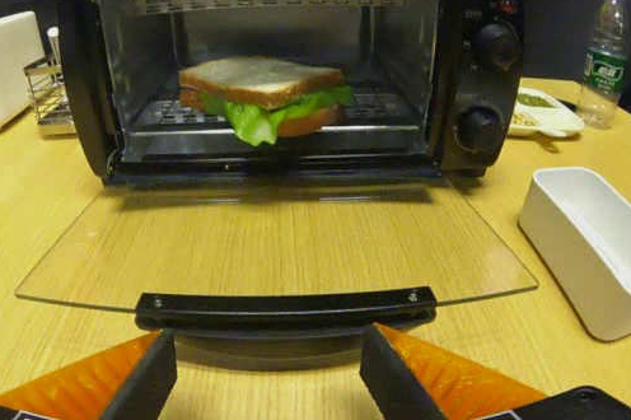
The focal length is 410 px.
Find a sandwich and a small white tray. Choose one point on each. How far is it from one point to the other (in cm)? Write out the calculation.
Sandwich: pixel (275, 99), depth ≈ 26.7 cm
Small white tray: pixel (592, 255), depth ≈ 16.3 cm
Gap in the image plane ≈ 19.8 cm
Depth gap = 26.7 - 16.3 = 10.4 cm
Total distance = sqrt(gap in the image plane^2 + depth gap^2) = sqrt(19.8^2 + 10.4^2) = 22.4 cm
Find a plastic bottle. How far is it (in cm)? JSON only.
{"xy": [610, 45], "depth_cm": 33.4}
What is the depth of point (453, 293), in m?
0.208
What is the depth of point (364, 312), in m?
0.171
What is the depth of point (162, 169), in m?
0.303
